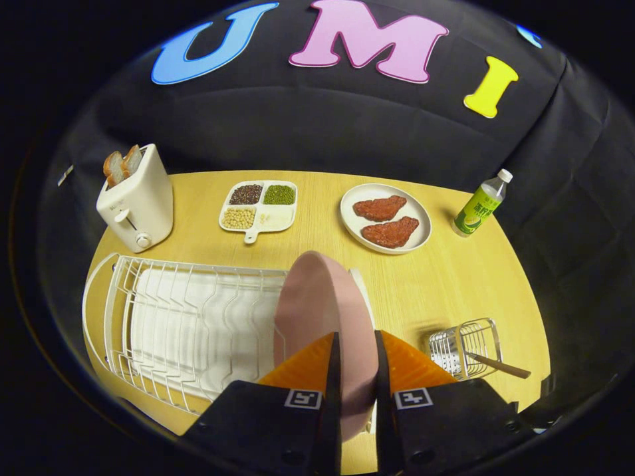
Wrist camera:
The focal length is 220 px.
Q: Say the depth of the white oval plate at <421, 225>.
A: around 0.435 meters
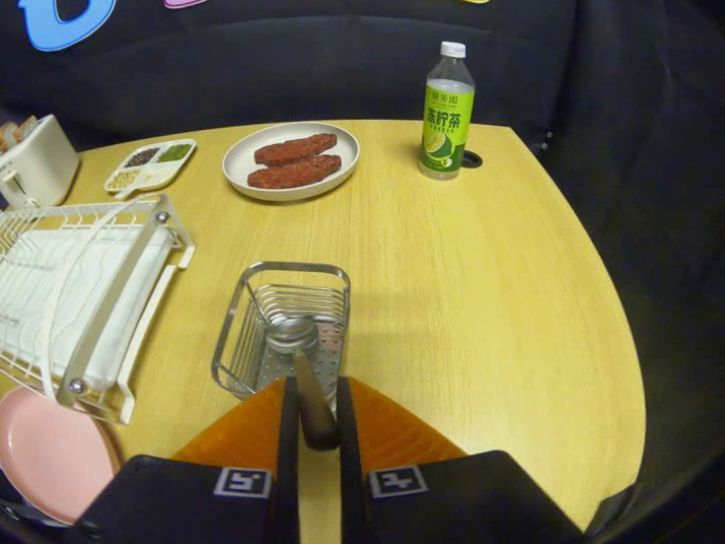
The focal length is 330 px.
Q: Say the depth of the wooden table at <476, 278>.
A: around 0.329 meters
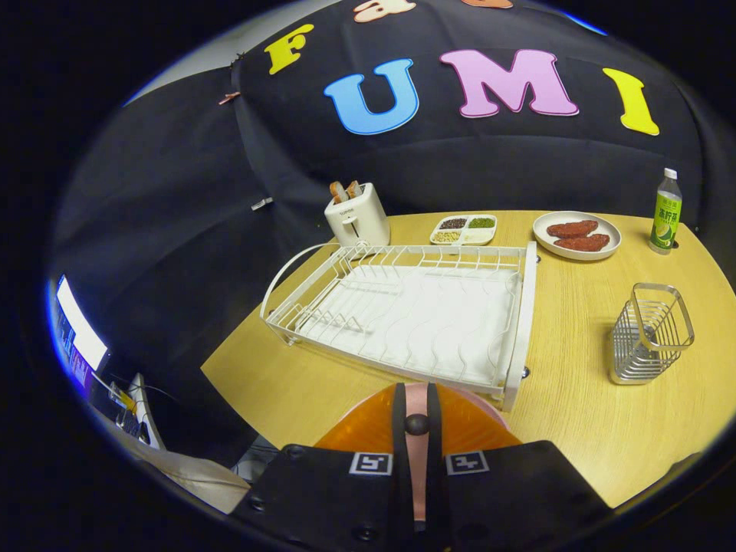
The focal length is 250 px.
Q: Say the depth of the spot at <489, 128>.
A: around 0.530 meters
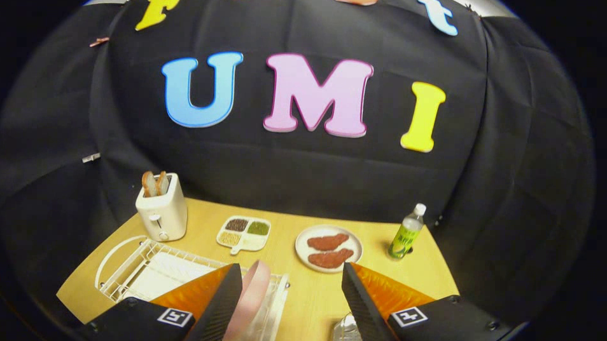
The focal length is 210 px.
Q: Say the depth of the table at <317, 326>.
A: around 0.324 meters
